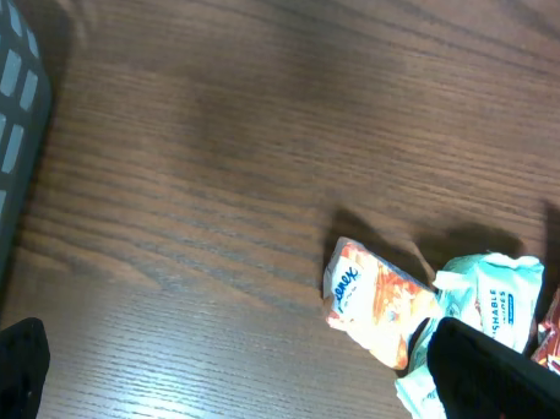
[request] The distance from the gripper fingertips to the snack located at column 379, row 303 is what?
A) 32.6 cm B) 15.0 cm
[reply] B)
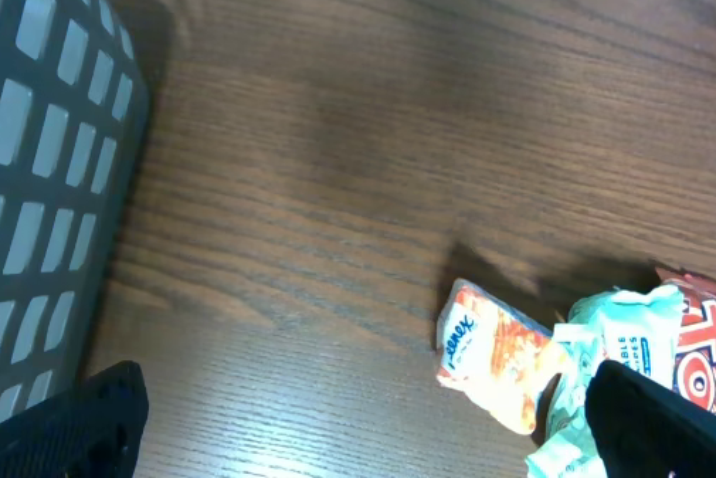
[request] The distance from the gripper fingertips to the red snack packet located at column 706, row 365 is what?
A) 216.3 cm B) 49.0 cm C) 23.4 cm D) 103.0 cm
[reply] C)
